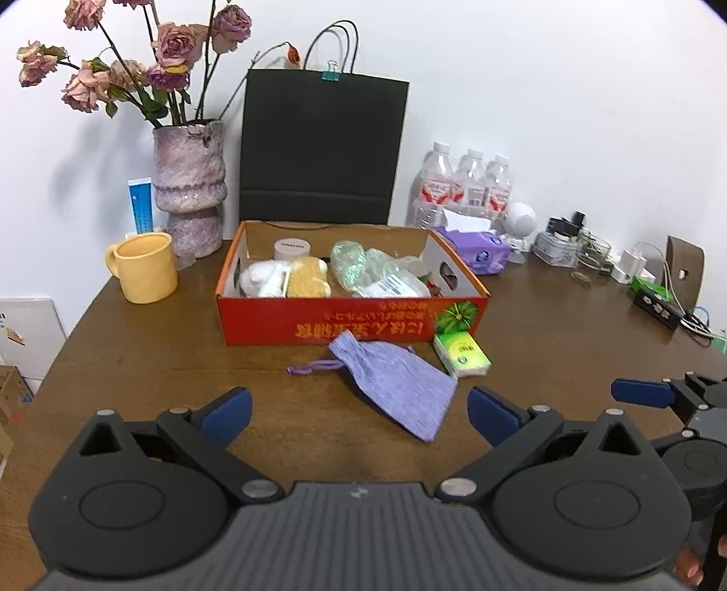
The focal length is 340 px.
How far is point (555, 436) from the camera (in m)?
0.079
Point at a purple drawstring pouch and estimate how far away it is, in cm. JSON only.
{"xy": [402, 384], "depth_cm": 32.0}
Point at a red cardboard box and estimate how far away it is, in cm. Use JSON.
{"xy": [251, 321], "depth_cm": 36.1}
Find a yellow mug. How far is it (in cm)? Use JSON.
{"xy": [142, 261], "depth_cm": 38.9}
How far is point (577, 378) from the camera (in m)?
0.393
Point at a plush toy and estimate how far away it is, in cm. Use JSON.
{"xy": [306, 282], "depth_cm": 41.6}
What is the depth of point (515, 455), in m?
0.069
